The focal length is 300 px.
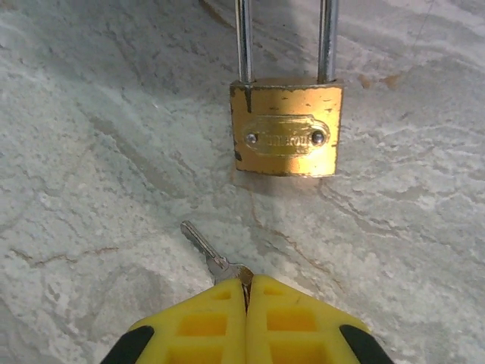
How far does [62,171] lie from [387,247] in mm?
118

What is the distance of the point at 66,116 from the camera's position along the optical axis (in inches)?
4.42

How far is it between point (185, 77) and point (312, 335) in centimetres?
8.8

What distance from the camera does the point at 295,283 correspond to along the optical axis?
0.310ft

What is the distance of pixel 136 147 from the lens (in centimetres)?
10.6

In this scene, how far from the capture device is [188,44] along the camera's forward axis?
0.103 metres

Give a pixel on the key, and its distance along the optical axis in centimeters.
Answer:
[206, 250], 10.0 centimeters

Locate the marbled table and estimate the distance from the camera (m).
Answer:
(91, 152), 0.110 m

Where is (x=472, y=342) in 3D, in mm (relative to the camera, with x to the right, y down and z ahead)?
(66, 46, 84)

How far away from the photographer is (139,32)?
107mm

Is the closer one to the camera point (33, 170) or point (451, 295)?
point (451, 295)

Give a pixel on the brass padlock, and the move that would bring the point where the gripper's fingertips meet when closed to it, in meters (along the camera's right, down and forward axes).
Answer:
[287,129], offset (0.010, -0.049, -0.015)

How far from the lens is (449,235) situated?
0.086 meters

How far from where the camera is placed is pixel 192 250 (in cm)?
10.1

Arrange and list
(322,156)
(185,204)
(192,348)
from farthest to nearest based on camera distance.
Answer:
(185,204), (322,156), (192,348)

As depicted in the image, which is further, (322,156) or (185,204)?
(185,204)

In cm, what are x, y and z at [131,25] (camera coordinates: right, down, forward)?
(-4.1, -5.8, 10.8)

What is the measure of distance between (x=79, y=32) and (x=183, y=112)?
0.177 ft

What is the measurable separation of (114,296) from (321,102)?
0.315ft

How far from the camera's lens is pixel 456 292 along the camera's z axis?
85mm
